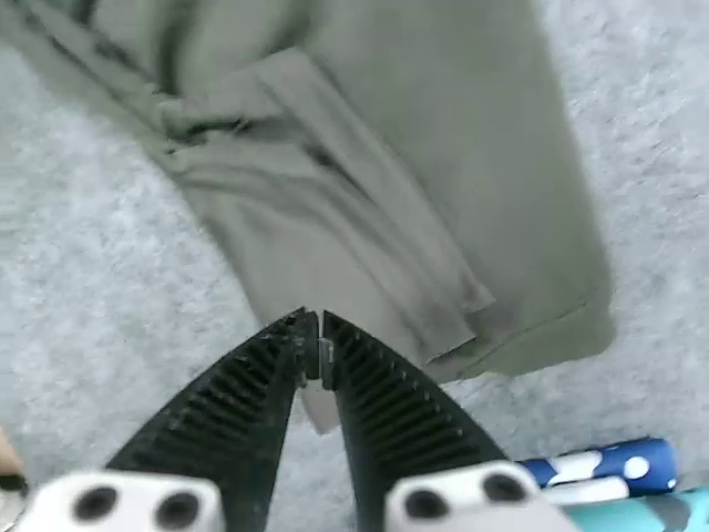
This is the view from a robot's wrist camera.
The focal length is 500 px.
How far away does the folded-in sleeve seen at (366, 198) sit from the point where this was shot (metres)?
Approximately 0.191 metres
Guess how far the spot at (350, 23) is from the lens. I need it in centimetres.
Approximately 16.6 centimetres
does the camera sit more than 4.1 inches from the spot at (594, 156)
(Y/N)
Y
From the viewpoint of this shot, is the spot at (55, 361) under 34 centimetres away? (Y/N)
Y
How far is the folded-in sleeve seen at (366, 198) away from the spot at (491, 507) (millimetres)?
Approximately 132 millimetres
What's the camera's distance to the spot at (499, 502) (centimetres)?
Approximately 7.4 centimetres
